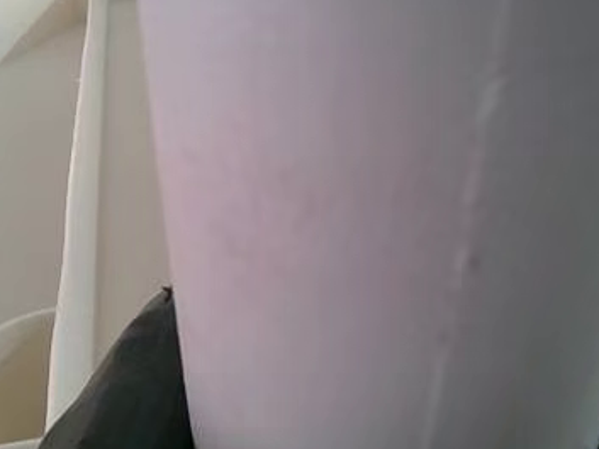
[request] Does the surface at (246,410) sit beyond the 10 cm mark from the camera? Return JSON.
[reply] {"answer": false}
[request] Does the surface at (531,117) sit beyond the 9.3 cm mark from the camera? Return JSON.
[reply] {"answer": false}
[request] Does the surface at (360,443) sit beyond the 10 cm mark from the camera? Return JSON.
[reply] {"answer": false}
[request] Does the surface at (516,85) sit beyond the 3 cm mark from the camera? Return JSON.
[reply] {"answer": true}
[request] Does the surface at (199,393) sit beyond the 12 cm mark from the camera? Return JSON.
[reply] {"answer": false}
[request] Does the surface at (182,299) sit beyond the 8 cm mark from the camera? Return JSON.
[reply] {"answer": false}
